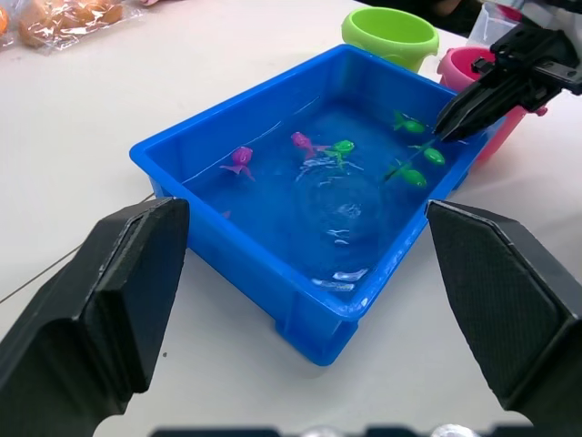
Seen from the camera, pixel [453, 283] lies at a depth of 8.7 cm.
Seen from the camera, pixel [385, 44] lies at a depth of 34.8 cm.
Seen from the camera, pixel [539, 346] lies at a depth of 5.9 cm.
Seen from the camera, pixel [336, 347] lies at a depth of 21.4 cm.
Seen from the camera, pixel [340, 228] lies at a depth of 28.9 cm.
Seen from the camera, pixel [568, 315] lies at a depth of 5.5 cm.
